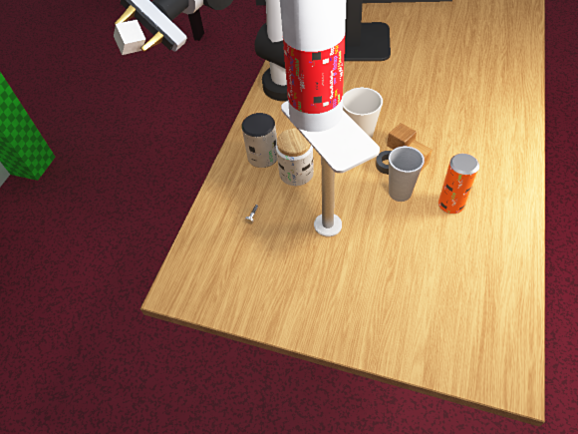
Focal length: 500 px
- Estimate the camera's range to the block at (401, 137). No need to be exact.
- 111 centimeters
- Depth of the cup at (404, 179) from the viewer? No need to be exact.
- 99 centimeters
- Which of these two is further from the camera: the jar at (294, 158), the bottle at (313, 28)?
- the jar
